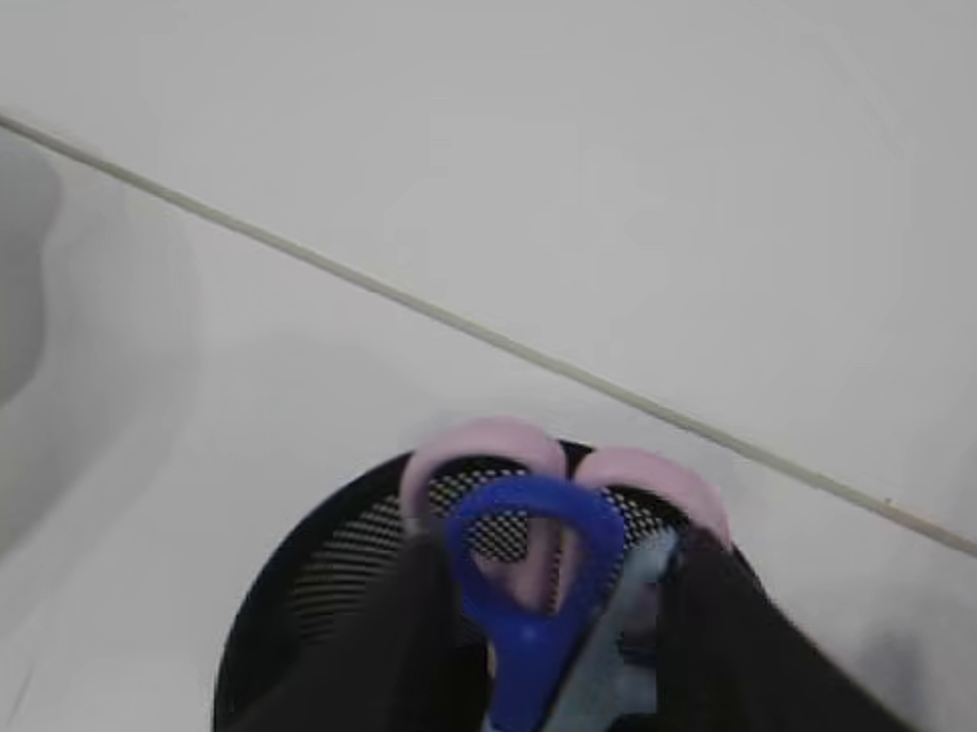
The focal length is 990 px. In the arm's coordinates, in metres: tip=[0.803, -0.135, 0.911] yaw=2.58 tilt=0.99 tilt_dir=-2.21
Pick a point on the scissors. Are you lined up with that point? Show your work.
Scissors: at (529, 591)
Where the gripper would land if lowered straight down: (527, 632)
Error right in the image: about 0.000 m
Error up in the image: about 0.006 m
Image right, in the arm's axes = (cos(yaw), sin(yaw)) = (cos(2.58), sin(2.58)) = (-0.846, 0.533)
Image up, in the arm's axes = (-sin(yaw), cos(yaw)) = (-0.533, -0.846)
Move = error right * image right + error up * image up = 0.000 * (-0.846, 0.533) + 0.006 * (-0.533, -0.846) = (-0.003, -0.005) m
Target = tip + move = (0.803, -0.135) + (-0.003, -0.005) = (0.800, -0.140) m
Length of the move = sqrt((-0.003)^2 + (-0.005)^2) = 0.006 m
Lined up (within 0.02 m)? 0.006 < 0.02, so yes
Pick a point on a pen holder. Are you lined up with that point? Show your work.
Pen holder: at (319, 583)
Where the gripper would land if lowered straight down: (527, 632)
Error right in the image: about -0.032 m
Error up in the image: about 0.009 m
Image right, in the arm's axes = (cos(yaw), sin(yaw)) = (cos(2.58), sin(2.58)) = (-0.846, 0.533)
Image up, in the arm's axes = (-sin(yaw), cos(yaw)) = (-0.533, -0.846)
Move = error right * image right + error up * image up = -0.032 * (-0.846, 0.533) + 0.009 * (-0.533, -0.846) = (0.022, -0.025) m
Target = tip + move = (0.803, -0.135) + (0.022, -0.025) = (0.825, -0.160) m
Length of the move = sqrt(0.022^2 + (-0.025)^2) = 0.033 m
Lined up (within 0.02 m)? 0.033 >= 0.02, so no
